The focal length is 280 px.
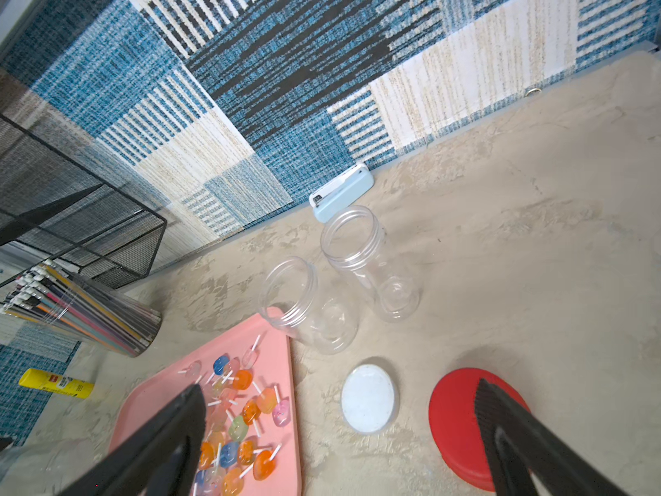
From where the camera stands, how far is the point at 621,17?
32.6 centimetres

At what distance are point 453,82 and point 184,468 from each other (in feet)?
1.556

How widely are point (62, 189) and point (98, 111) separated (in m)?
0.210

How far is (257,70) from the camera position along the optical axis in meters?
0.394

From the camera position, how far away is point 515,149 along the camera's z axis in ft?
1.098

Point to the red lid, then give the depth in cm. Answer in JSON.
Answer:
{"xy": [460, 424], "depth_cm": 19.4}

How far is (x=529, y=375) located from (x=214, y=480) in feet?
1.048

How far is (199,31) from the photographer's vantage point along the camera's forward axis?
1.188 feet

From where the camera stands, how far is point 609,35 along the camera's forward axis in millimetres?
339

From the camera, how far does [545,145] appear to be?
315 millimetres

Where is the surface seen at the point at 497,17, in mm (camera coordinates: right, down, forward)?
(210, -269, 337)

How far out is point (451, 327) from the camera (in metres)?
0.262

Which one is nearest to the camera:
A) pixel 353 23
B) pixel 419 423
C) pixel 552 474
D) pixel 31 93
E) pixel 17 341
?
pixel 552 474

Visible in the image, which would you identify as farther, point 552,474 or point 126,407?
point 126,407

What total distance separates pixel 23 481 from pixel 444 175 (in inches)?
32.46

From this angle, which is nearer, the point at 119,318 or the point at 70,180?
the point at 119,318

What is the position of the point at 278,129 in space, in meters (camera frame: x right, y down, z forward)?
(-0.083, -0.179, 0.456)

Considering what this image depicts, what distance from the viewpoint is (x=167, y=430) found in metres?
0.078
